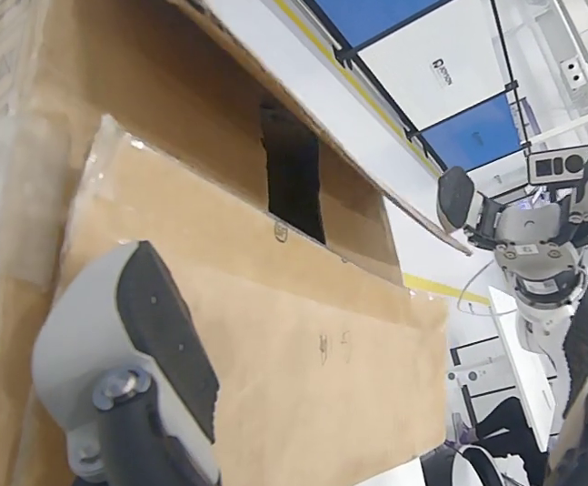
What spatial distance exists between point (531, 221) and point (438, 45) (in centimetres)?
322.7

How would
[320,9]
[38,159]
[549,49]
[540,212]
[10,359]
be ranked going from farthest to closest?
[549,49], [320,9], [540,212], [38,159], [10,359]

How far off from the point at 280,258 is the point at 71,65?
10.4cm

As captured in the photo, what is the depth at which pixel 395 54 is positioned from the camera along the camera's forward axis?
3.151 m

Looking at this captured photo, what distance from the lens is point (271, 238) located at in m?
0.181

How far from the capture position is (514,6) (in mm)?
6739

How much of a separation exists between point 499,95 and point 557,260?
13.155 feet

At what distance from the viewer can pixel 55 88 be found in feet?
0.547

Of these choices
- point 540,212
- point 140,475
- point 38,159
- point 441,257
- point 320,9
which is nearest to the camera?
point 140,475

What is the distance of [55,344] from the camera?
91 mm

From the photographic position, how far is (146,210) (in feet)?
0.450

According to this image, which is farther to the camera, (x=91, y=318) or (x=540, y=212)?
(x=540, y=212)

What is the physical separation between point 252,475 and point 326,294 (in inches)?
4.16

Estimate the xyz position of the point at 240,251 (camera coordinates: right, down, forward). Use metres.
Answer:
(-0.019, 0.003, 0.166)

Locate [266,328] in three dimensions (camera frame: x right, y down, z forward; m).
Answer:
(-0.011, 0.034, 0.176)

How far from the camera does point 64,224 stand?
141 millimetres

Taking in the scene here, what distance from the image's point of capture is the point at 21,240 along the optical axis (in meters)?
0.139

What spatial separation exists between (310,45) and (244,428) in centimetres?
286.4

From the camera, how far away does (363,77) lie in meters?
3.408

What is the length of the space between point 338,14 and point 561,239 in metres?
2.859

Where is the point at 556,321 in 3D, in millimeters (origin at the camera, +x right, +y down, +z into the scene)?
(255, 77, 385)

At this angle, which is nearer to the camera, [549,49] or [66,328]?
[66,328]

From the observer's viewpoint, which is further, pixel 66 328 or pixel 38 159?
pixel 38 159
